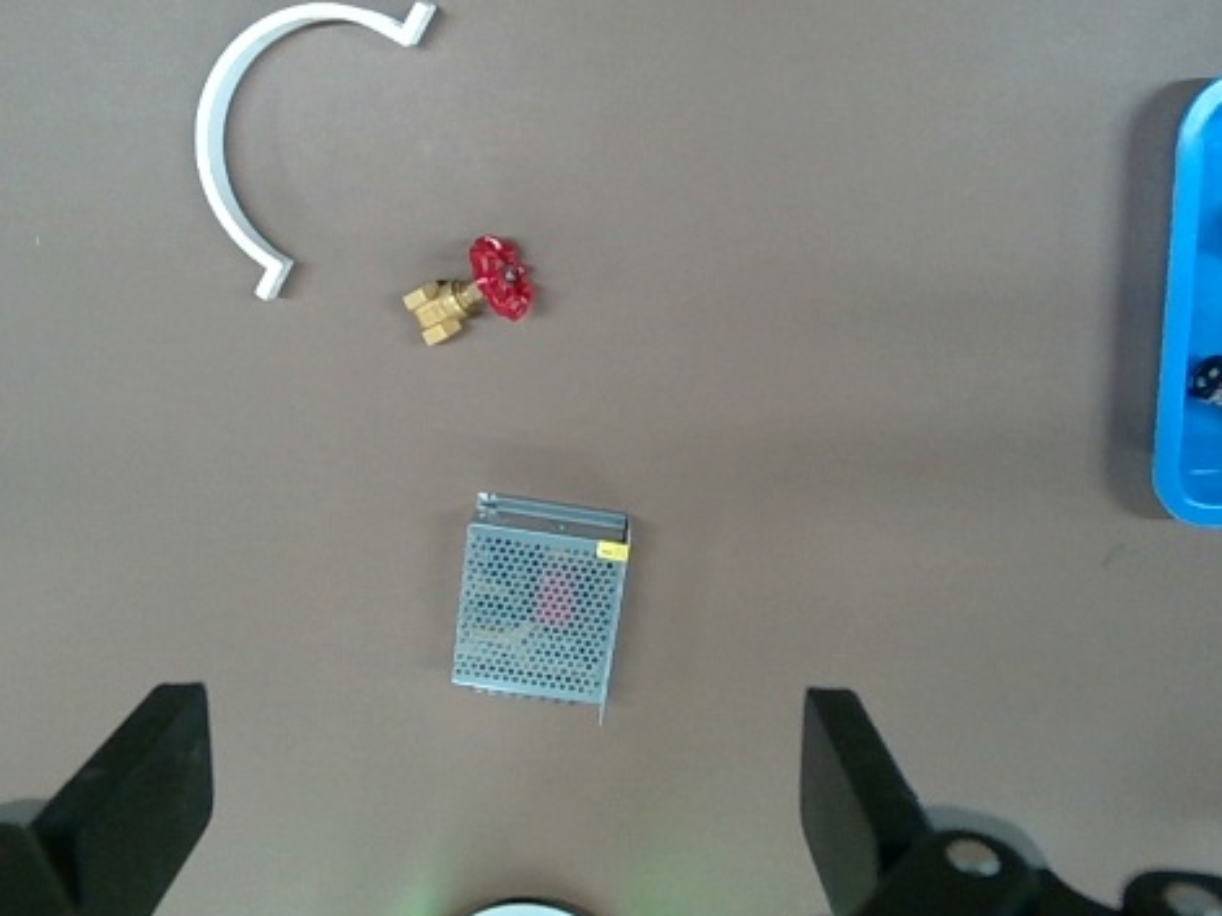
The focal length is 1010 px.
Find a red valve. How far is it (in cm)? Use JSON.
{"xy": [494, 260], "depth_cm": 57.9}
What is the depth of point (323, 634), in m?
0.675
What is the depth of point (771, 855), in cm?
69.0
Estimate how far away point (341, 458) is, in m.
0.649
